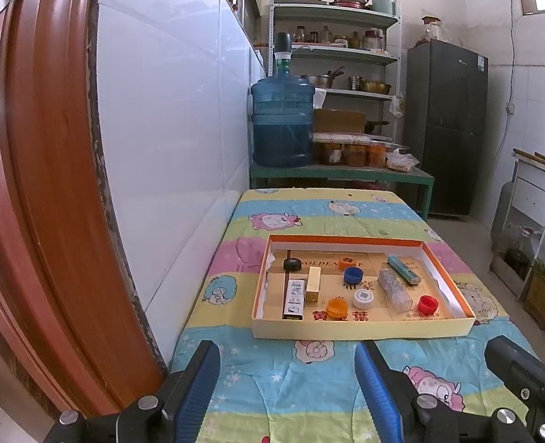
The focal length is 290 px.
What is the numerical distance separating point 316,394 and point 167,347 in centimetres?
18.4

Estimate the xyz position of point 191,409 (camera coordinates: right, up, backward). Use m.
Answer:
(-0.027, -0.058, -0.074)

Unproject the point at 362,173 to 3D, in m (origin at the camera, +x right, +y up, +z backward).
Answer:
(0.373, 0.213, -1.157)

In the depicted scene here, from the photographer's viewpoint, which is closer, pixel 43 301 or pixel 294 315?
pixel 43 301

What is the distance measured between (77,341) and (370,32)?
274.1 centimetres

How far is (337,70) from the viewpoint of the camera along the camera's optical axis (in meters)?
2.122

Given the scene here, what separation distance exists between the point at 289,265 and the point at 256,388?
22.8 cm

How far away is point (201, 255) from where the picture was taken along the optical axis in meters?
0.468

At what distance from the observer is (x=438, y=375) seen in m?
0.254

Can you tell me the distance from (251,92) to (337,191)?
1.908 ft

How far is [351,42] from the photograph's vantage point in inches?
80.59

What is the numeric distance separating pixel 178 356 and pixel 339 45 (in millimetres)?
2375

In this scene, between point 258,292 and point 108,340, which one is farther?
point 258,292

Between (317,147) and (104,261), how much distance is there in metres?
1.130

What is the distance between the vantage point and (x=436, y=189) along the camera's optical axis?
2.047 metres

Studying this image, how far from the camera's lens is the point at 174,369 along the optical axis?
0.283 metres

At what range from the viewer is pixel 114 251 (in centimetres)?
22.2

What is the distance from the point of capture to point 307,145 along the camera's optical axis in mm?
1200

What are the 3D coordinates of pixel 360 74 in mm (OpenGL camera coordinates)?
(732, 1320, -2188)

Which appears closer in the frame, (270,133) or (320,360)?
(320,360)

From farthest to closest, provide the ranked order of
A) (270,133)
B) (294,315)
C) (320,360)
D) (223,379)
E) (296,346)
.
(270,133) → (294,315) → (296,346) → (320,360) → (223,379)

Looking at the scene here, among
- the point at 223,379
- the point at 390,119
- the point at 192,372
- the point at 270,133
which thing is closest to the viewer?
the point at 192,372

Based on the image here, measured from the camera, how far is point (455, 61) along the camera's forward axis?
1595 millimetres
